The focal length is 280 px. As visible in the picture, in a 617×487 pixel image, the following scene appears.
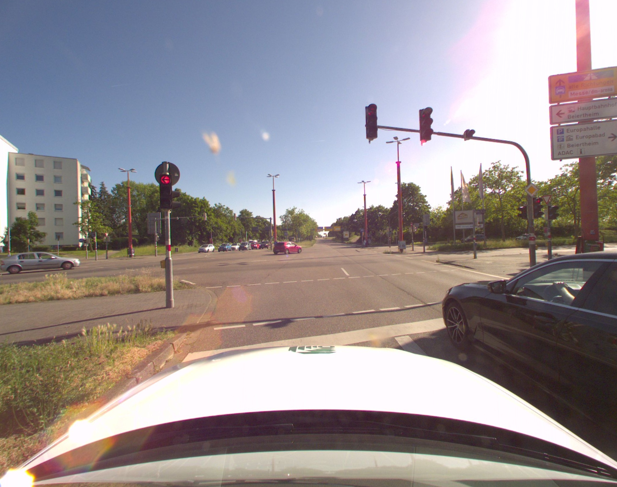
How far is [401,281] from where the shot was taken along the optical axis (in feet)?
33.8

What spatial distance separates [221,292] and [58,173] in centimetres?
6725

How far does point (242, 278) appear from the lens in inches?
472

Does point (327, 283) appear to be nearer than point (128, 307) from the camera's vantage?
No

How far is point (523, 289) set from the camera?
2940 millimetres

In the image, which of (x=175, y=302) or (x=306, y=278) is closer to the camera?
(x=175, y=302)

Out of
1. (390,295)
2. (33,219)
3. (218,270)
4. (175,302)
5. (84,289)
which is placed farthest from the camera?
(33,219)

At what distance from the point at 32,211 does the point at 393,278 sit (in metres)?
70.2

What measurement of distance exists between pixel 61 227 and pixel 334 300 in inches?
2722

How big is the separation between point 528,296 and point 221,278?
1103cm

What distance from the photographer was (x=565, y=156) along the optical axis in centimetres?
959

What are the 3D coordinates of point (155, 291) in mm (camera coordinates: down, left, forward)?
(1559, 5001, 9294)

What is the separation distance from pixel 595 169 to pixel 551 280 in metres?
34.9

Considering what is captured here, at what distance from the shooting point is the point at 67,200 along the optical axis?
56.0 metres

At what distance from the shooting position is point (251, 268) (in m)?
15.9

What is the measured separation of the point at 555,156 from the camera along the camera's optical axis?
9.66 meters

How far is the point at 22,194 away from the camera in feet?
185

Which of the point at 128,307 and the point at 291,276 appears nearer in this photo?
the point at 128,307

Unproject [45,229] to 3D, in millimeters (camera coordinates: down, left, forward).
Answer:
(-2703, 50639, 54231)

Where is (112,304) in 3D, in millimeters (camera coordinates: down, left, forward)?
(1558, 5093, 7339)

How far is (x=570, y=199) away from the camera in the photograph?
44335mm

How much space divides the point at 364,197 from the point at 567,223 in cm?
6314

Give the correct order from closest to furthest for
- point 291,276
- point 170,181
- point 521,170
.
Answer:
point 170,181 → point 291,276 → point 521,170
